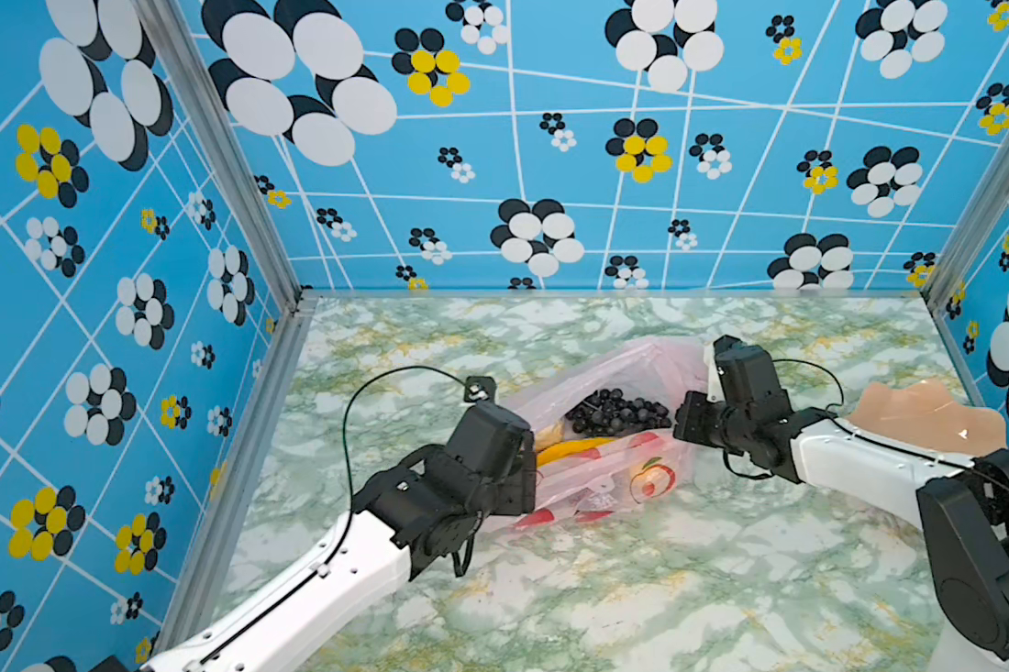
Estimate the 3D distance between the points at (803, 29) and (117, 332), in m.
0.960
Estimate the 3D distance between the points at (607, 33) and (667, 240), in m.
0.380
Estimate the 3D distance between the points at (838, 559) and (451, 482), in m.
0.591
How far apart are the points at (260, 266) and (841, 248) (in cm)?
102.1
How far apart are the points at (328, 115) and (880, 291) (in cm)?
98.2
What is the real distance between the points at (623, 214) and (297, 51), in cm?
54.2
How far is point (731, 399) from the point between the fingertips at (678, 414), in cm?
19.2
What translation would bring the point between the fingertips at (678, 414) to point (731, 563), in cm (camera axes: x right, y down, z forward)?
6.2, 19.5, -6.1
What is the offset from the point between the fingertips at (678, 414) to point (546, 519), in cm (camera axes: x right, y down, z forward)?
-18.8, 13.2, -7.9
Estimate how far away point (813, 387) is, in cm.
109.7
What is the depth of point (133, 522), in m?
0.839
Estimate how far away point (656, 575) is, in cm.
89.8
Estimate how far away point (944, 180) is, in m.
1.076
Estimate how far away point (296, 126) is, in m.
1.006
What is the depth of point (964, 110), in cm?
98.8
